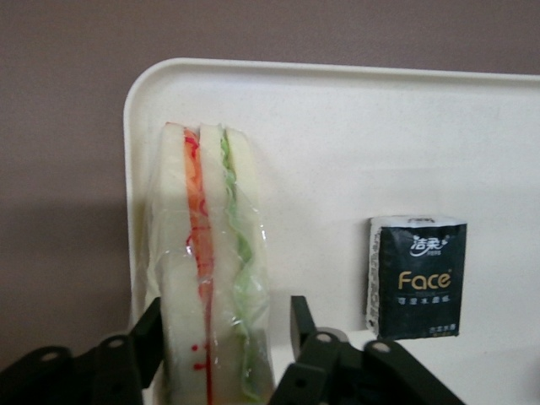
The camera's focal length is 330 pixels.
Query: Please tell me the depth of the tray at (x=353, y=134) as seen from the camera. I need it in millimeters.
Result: 209 mm
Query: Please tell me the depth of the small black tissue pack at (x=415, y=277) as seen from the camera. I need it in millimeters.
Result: 194 mm
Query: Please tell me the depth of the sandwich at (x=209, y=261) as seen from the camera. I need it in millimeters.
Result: 139 mm
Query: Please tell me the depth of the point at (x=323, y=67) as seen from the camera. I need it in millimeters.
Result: 196 mm
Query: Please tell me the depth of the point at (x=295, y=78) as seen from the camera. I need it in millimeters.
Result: 202 mm
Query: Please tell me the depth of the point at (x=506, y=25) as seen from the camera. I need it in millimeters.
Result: 213 mm
